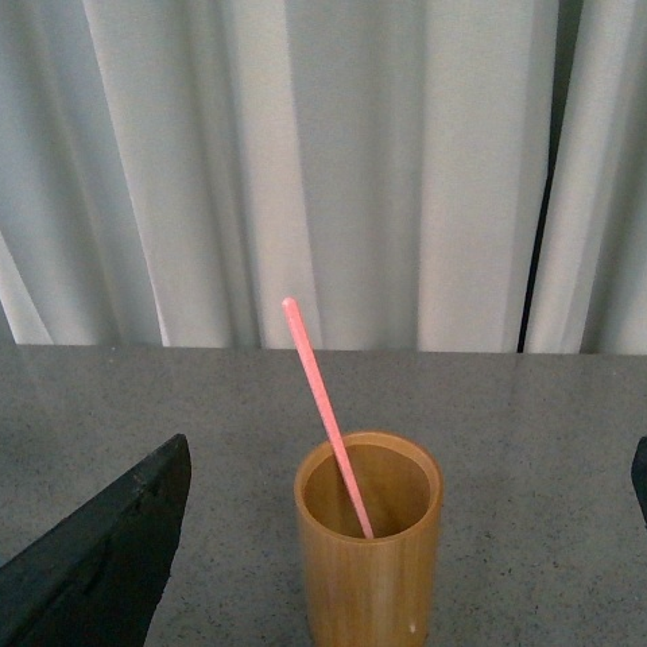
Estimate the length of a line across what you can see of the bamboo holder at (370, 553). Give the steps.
Real size ≈ 7.2 cm
Edge pixels: (301, 539), (437, 539)
Size in the image = 437 - 301 = 136 px
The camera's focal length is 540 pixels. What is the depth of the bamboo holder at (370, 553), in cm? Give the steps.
Depth = focal length · real size / size in the image = 540 · 7.2 / 136 = 28.6 cm
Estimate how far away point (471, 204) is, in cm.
55.0
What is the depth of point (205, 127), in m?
0.551
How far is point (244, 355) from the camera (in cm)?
65.1
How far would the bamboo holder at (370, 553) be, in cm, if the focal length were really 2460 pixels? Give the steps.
Depth = focal length · real size / size in the image = 2460 · 7.2 / 136 = 130.2 cm
